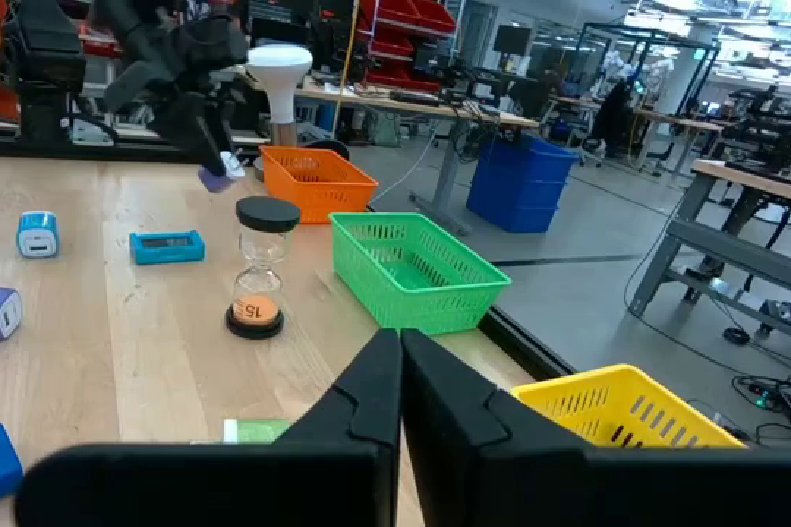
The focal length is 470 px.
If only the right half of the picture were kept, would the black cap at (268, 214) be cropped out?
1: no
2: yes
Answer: 2: yes
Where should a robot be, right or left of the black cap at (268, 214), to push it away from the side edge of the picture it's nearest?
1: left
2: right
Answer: 1: left
